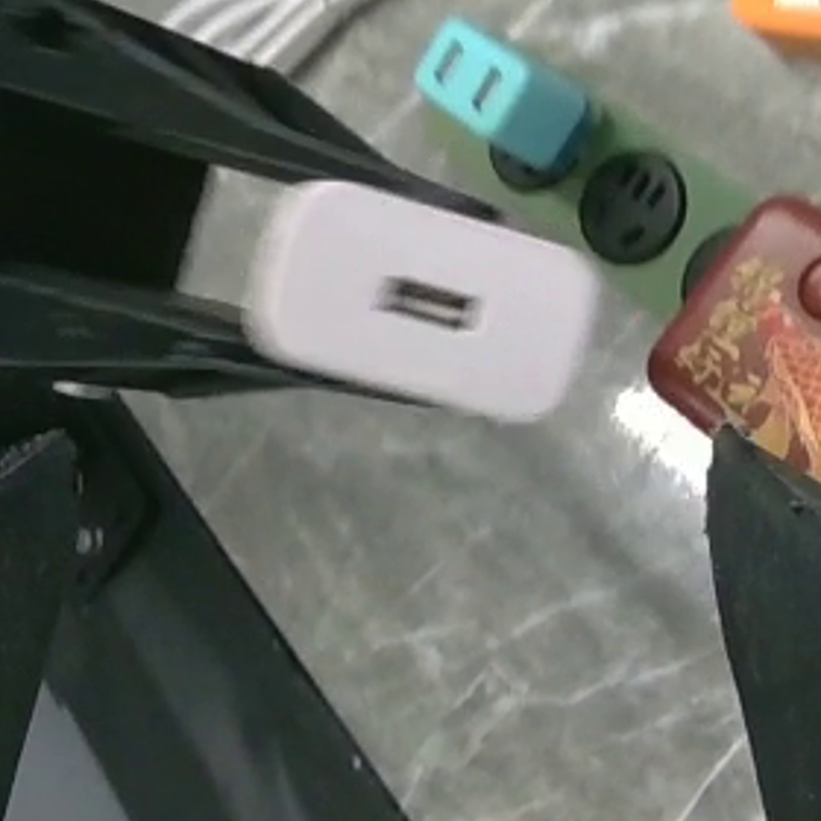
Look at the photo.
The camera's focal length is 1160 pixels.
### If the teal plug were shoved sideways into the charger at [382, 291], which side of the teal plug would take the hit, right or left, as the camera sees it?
Left.

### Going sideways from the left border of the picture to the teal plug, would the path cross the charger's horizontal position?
Yes.

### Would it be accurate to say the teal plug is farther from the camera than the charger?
Yes.

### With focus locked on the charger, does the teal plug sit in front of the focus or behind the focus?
Behind the focus.

